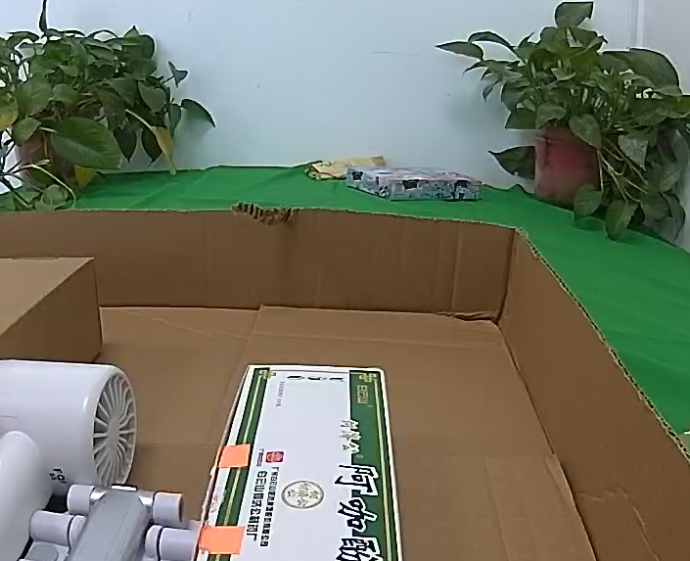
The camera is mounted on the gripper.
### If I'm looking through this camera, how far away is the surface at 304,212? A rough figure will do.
around 407 mm

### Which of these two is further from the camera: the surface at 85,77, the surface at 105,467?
the surface at 85,77

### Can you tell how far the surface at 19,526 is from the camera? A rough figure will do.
around 174 mm

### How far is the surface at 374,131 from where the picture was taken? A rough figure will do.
around 1152 mm

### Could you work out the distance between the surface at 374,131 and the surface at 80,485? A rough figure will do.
around 1032 mm

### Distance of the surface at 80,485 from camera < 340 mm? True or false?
true

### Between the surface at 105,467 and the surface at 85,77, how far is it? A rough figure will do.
around 865 mm

